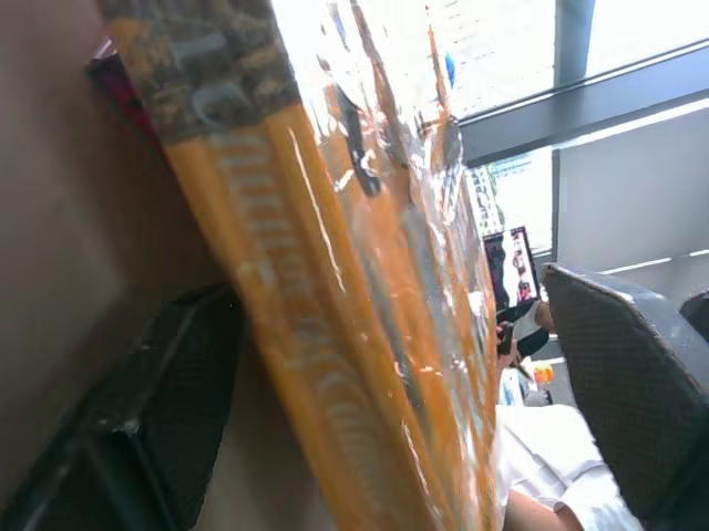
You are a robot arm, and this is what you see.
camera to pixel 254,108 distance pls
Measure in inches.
2.4 in.

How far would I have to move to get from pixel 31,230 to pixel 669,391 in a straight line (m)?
0.098 m.

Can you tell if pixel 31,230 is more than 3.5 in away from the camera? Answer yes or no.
No.

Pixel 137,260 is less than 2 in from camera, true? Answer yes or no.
No.

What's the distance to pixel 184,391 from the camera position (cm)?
6.7 cm.

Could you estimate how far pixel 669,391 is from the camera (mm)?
61 mm.

